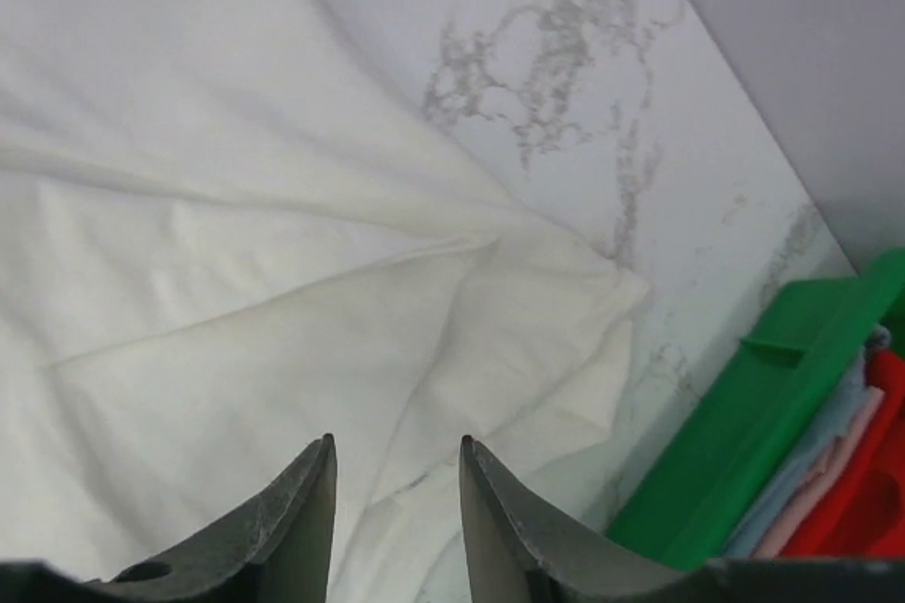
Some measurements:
If the camera were rotated 180 degrees about its viewing axis, would the marble located at [605, 108] appear to the left of the gripper?
(A) yes (B) no
A
Pushing the marble located at [605, 108] rightward: does that bring it nearer the image centre?
(A) yes (B) no
B
